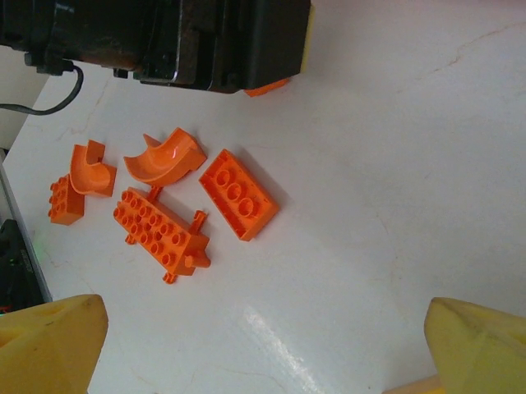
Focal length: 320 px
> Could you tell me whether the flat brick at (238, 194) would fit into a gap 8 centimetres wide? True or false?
True.
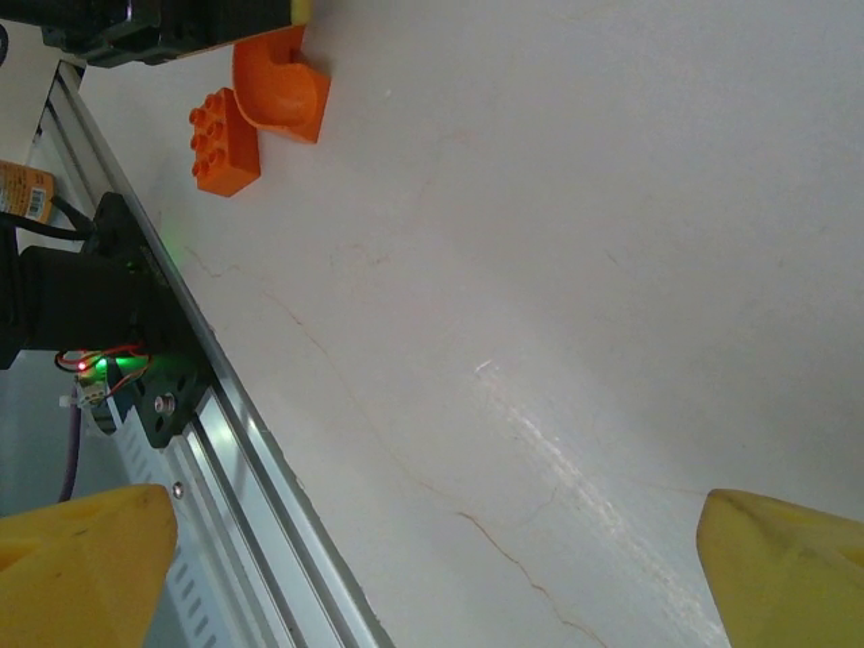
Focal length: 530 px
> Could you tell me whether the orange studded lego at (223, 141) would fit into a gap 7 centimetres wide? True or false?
True.
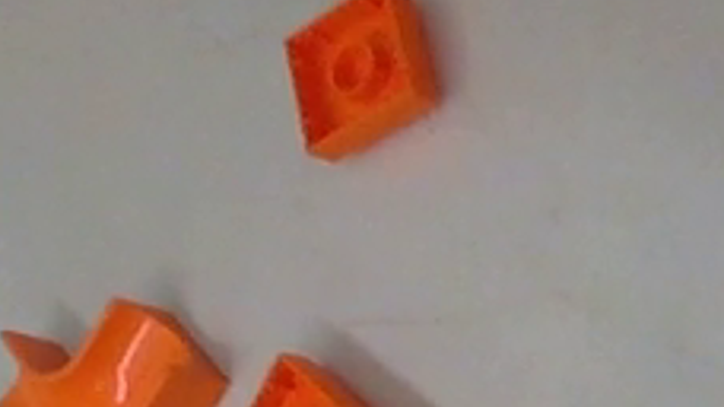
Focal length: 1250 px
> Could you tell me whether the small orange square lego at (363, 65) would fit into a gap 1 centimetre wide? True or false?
False.
